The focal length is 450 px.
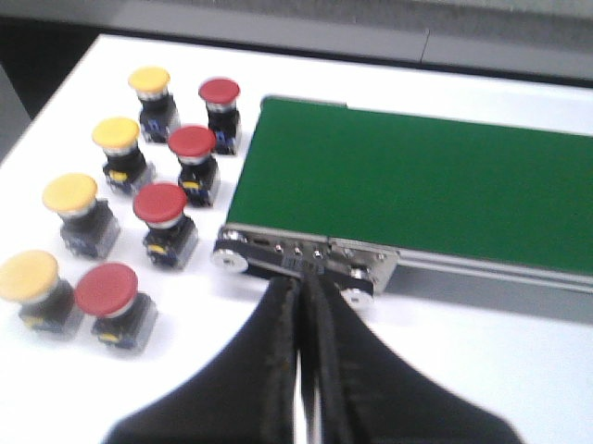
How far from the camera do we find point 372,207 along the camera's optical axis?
34.5 centimetres

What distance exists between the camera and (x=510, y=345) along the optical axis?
0.35 m

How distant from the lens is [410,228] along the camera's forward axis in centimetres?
33.4

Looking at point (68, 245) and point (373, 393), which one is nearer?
point (373, 393)

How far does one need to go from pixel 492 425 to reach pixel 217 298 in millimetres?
329

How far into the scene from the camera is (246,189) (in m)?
0.35

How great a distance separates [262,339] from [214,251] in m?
0.24

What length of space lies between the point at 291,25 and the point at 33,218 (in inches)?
13.91

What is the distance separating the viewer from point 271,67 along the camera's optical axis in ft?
1.85

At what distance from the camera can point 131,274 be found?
29.9 centimetres

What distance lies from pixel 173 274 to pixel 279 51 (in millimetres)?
337

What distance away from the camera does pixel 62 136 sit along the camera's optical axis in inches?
18.68

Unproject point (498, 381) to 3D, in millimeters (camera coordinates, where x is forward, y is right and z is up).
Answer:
(336, 147, -132)

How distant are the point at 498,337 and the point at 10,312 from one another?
0.38 meters

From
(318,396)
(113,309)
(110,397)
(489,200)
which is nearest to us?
(318,396)

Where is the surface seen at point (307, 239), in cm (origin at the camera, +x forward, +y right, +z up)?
(32.4, 0.7, -2.7)

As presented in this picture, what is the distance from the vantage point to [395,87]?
1.798 feet

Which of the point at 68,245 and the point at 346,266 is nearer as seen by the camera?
the point at 346,266

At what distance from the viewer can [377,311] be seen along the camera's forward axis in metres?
0.37

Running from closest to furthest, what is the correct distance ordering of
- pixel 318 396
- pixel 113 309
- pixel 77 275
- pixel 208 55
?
pixel 318 396, pixel 113 309, pixel 77 275, pixel 208 55

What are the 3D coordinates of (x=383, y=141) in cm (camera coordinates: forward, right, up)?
(39.0, 7.4, 5.1)

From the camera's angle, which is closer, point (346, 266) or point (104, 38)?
point (346, 266)

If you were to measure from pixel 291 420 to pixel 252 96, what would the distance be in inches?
18.86
